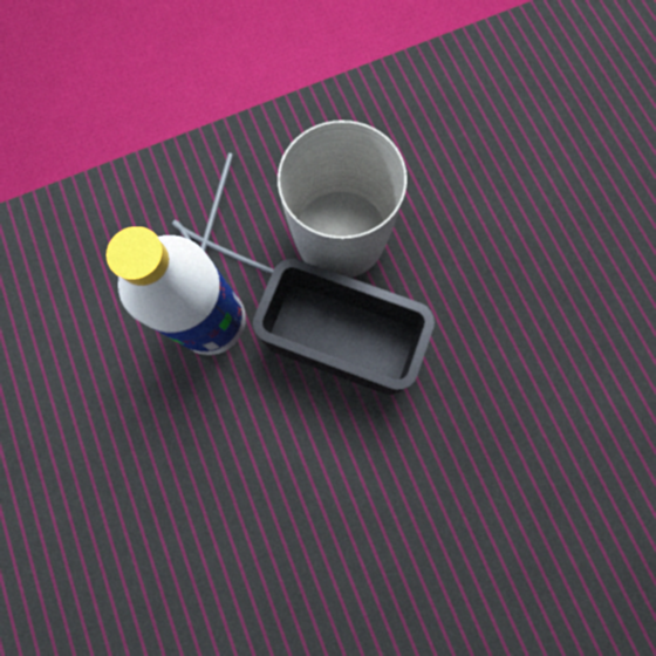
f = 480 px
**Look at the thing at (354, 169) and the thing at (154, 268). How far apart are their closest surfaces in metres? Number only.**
0.063

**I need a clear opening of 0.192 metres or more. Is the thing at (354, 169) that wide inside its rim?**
Nope

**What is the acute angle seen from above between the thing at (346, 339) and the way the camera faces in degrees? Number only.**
65

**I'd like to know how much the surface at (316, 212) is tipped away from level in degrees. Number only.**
0

